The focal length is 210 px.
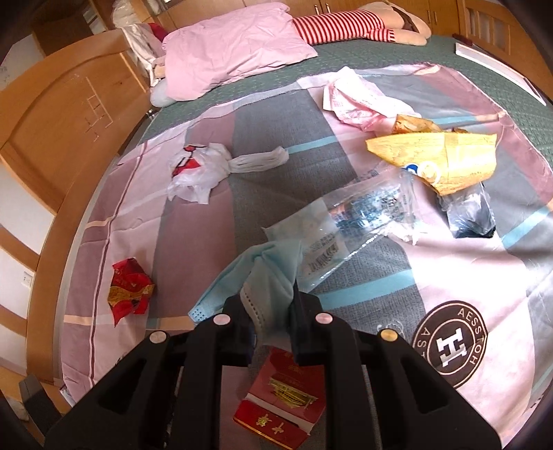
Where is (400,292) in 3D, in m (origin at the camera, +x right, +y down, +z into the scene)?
(0.104, 0.056, 0.146)

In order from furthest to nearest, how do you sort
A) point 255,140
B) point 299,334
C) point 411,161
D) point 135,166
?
point 135,166
point 255,140
point 411,161
point 299,334

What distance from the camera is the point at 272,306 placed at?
0.292ft

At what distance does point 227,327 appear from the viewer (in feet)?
0.23

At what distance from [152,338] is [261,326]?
1.81 inches

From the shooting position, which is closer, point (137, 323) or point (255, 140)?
point (137, 323)

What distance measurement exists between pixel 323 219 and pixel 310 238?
0.02 meters

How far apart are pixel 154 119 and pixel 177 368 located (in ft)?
2.66

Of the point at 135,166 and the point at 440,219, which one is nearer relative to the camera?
the point at 440,219

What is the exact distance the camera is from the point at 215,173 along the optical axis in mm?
238

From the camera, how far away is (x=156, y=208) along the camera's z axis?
0.30m

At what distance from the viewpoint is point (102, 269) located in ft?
0.89

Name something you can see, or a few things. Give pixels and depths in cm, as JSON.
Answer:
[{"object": "crumpled blue face mask", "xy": [265, 277], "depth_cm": 9.3}, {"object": "red cigarette pack", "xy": [283, 398], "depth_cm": 11.2}, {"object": "patterned bed cover", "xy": [207, 221], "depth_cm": 24.8}]

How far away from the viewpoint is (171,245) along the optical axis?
0.25 metres

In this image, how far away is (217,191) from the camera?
0.27 meters

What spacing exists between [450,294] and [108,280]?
16.89 inches

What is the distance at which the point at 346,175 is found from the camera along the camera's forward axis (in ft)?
0.74

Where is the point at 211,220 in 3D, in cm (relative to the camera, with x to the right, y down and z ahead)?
(-7.4, -0.5, 24.7)
